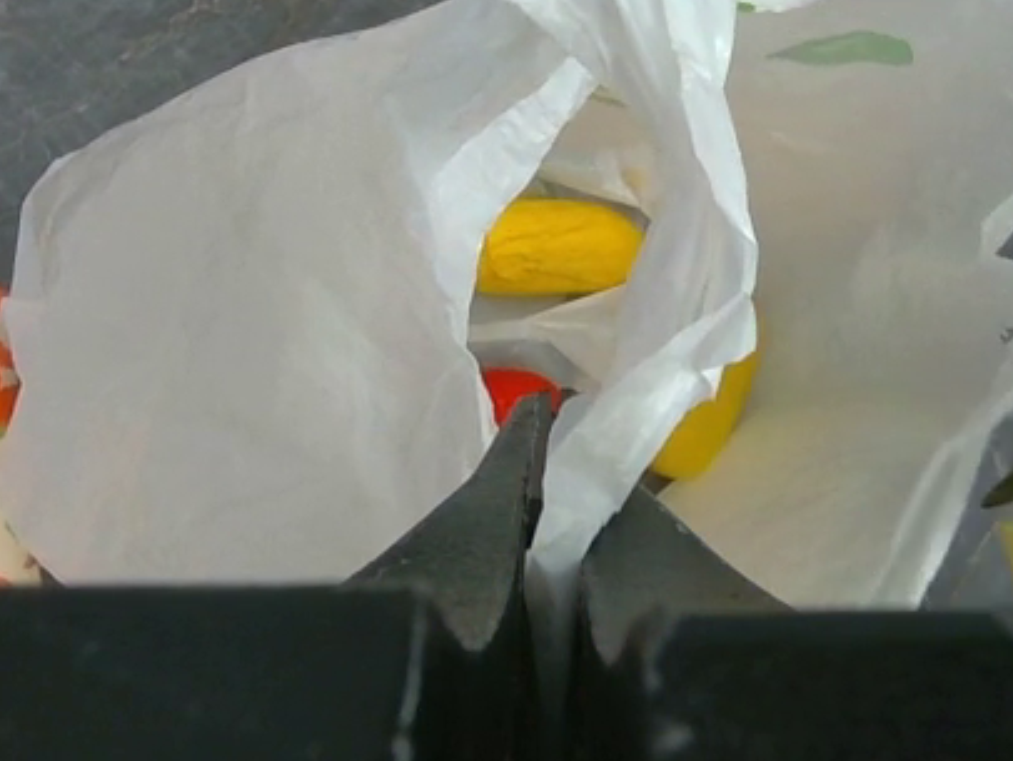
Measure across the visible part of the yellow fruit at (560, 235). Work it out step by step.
Actual span ≈ 4.6 cm
Endpoints: (560, 200), (560, 293)
Span in the image = 293 - 200 = 93 px
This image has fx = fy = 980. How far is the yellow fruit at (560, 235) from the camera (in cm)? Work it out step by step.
Distance from the camera = focal length * actual span / span in the image = 980 * 4.6 / 93 = 48.5 cm
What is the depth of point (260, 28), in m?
0.498
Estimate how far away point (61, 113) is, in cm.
44.4
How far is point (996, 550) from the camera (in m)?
0.586
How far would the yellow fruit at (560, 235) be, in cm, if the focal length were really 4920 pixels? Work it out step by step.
Distance from the camera = focal length * actual span / span in the image = 4920 * 4.6 / 93 = 243.4 cm
